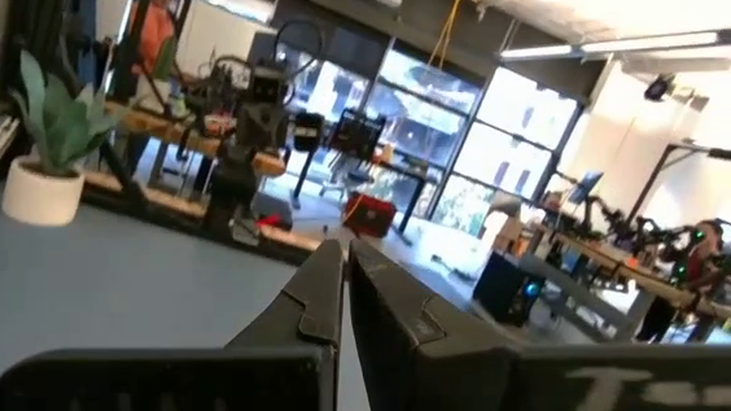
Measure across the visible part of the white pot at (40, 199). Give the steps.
True span ≈ 7.5 cm
Edges: (33, 225), (47, 176)
Span in the image = sqrt((47 - 33)^2 + (225 - 176)^2) = 51 px
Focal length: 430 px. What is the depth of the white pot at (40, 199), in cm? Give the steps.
Depth = focal length * true span / span in the image = 430 * 7.5 / 51 = 63.2 cm
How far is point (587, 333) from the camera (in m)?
3.147
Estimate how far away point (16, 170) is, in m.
0.595
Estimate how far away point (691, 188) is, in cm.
338.8
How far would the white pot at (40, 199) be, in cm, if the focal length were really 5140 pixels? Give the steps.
Depth = focal length * true span / span in the image = 5140 * 7.5 / 51 = 755.9 cm
